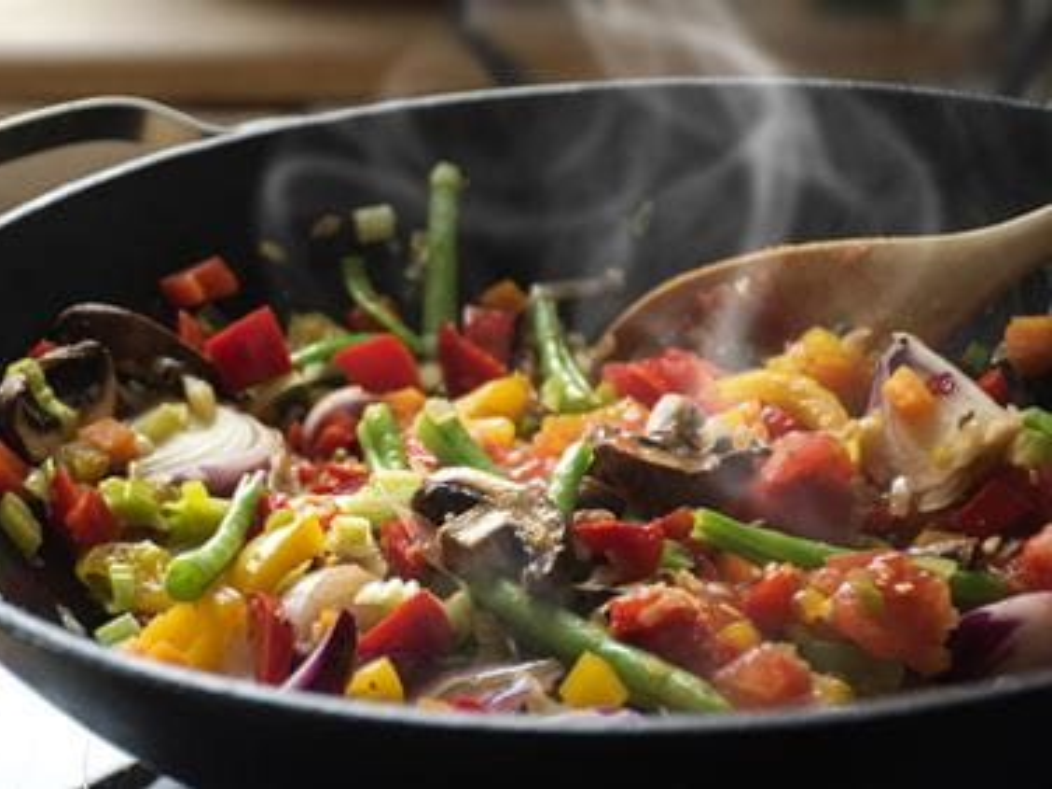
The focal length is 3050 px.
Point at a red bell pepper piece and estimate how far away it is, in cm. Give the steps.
Pixel: (409, 630)
Edge pixels: (359, 653), (449, 619)
Apparent size = √((449 - 359)² + (653 - 619)²) = 96 px
Physical size ≈ 2.0 cm
Distance from the camera = focal length × physical size / apparent size = 3050 × 2.0 / 96 = 63.5 cm
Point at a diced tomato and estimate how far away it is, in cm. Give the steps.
Pixel: (891, 608)
Edge pixels: (829, 563), (947, 653)
Apparent size = √((947 - 829)² + (653 - 563)²) = 148 px
Physical size ≈ 3.1 cm
Distance from the camera = focal length × physical size / apparent size = 3050 × 3.1 / 148 = 63.9 cm
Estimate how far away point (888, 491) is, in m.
0.71
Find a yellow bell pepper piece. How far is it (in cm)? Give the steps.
Pixel: (787, 395)
Edge pixels: (717, 381), (849, 418)
Apparent size = √((849 - 717)² + (418 - 381)²) = 137 px
Physical size ≈ 3.3 cm
Distance from the camera = focal length × physical size / apparent size = 3050 × 3.3 / 137 = 73.5 cm
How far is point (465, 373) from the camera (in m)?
0.81
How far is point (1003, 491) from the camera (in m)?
0.70
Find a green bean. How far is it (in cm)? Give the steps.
Pixel: (823, 552)
Edge pixels: (695, 527), (1008, 591)
Apparent size = √((1008 - 695)² + (591 - 527)²) = 319 px
Physical size ≈ 7.1 cm
Distance from the camera = focal length × physical size / apparent size = 3050 × 7.1 / 319 = 67.9 cm
